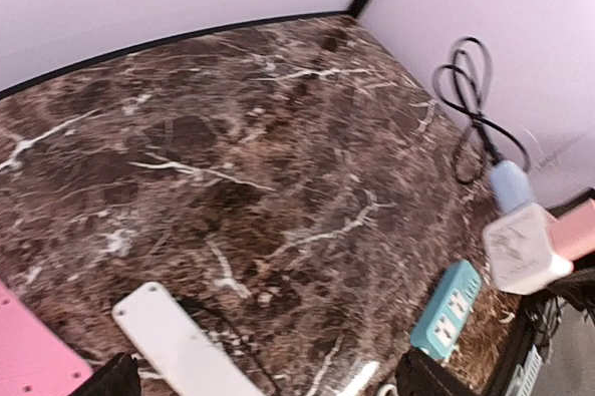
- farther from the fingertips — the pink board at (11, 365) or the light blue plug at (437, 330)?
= light blue plug
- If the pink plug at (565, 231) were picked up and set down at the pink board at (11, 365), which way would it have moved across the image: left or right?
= left
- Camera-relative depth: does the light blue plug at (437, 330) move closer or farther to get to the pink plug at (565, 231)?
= closer
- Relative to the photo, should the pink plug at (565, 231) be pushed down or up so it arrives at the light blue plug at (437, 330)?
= down
